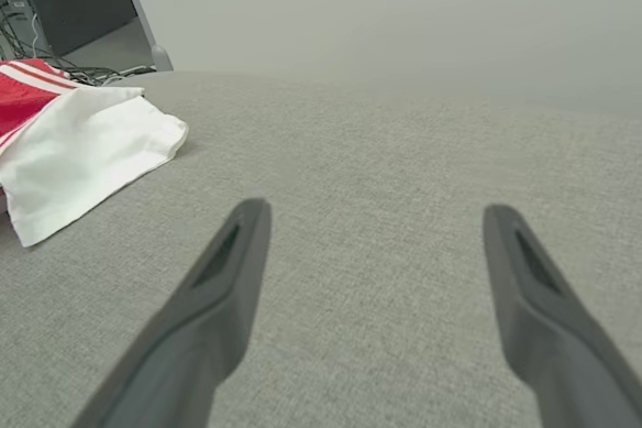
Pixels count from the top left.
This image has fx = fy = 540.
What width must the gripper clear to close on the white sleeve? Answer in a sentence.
My estimate is 0.072 m.

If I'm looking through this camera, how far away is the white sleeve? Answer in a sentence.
I'd say 0.366 m.

